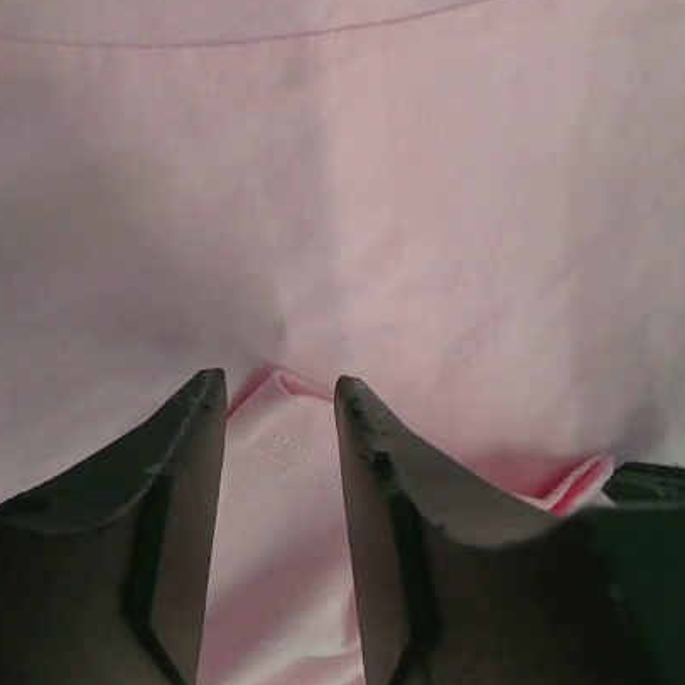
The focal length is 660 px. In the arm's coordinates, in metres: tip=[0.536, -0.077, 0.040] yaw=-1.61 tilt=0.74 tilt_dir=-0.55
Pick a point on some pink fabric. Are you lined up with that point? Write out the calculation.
Pink fabric: at (86, 149)
Going straight down, the gripper lands at: (247, 363)
Gap right in the picture ≈ -0.037 m
Gap up in the picture ≈ 0.054 m
Picture right, in the arm's axes = (cos(yaw), sin(yaw)) = (cos(-1.61), sin(-1.61)) = (-0.039, -0.999)
Picture up, in the arm's axes = (-sin(yaw), cos(yaw)) = (0.999, -0.039)
Move = gap right * picture right + gap up * picture up = -0.037 * (-0.039, -0.999) + 0.054 * (0.999, -0.039) = (0.055, 0.035) m
New position = tip + move = (0.536, -0.077) + (0.055, 0.035) = (0.591, -0.042) m
Length of the move = sqrt(0.055^2 + 0.035^2) = 0.065 m
Lined up (within 0.02 m)? 0.065 >= 0.02, so no
